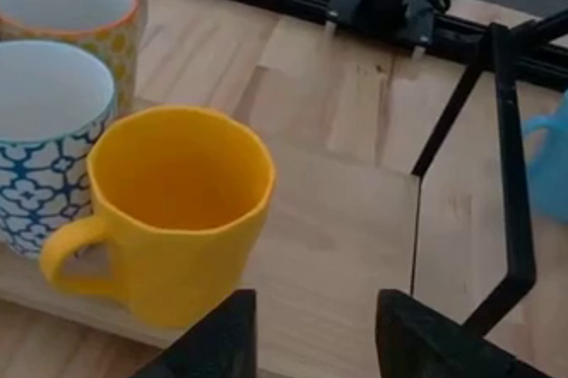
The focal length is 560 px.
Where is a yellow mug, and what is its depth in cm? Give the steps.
Pixel: (182, 170)
Endpoints: (123, 303), (208, 110)
Span in the image = sqrt((208 - 123)**2 + (303 - 110)**2) = 211 px
Physical span ~ 11.2 cm
Depth = focal length * physical span / span in the image = 560 * 11.2 / 211 = 29.7 cm
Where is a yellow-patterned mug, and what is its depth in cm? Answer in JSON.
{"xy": [72, 4], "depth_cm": 33.1}
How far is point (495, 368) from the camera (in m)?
0.073
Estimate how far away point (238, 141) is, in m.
0.289
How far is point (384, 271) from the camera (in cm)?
37.3
